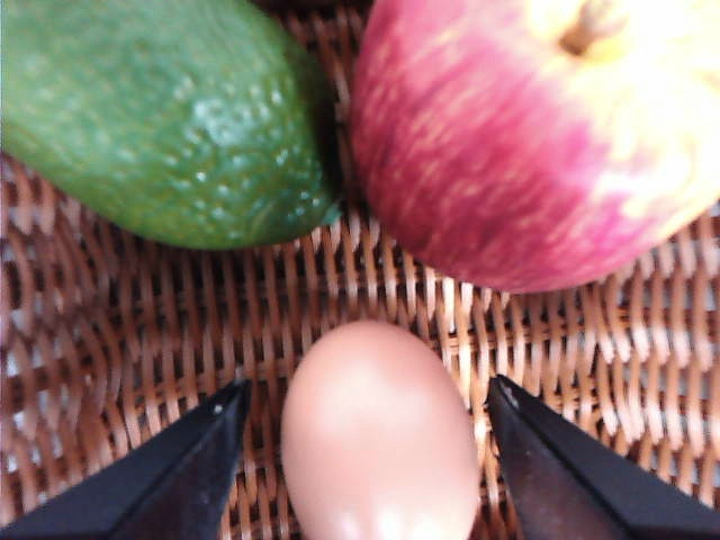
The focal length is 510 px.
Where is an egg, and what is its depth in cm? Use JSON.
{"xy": [380, 450], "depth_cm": 10.2}
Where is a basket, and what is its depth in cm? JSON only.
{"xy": [126, 326], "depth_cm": 13.1}
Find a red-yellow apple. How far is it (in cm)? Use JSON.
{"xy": [536, 137], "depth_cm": 6.7}
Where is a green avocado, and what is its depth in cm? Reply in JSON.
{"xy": [178, 115], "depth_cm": 8.3}
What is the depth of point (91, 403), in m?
0.126
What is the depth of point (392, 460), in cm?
10.2
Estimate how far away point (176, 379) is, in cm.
13.4
